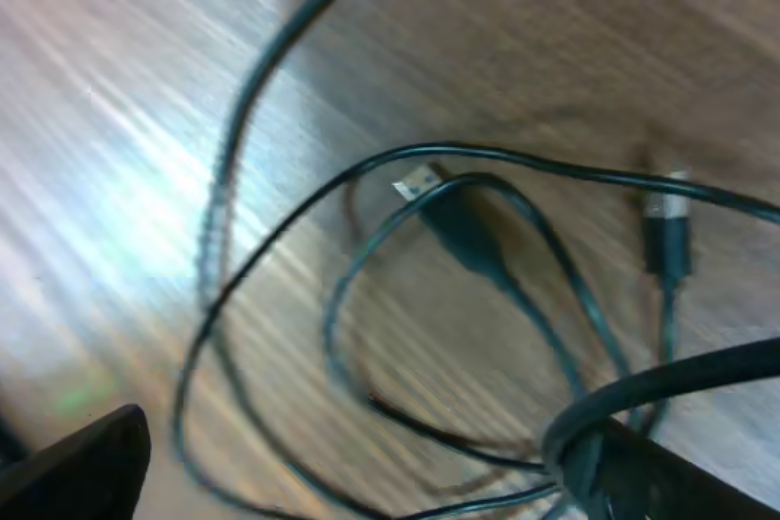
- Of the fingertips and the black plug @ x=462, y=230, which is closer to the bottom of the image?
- The fingertips
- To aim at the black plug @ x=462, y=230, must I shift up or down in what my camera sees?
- Up
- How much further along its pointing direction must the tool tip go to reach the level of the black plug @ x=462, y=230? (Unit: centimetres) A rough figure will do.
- 7 centimeters
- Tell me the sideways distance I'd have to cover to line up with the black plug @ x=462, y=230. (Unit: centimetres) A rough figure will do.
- 3 centimeters right
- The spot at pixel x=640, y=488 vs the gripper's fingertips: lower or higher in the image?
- Lower
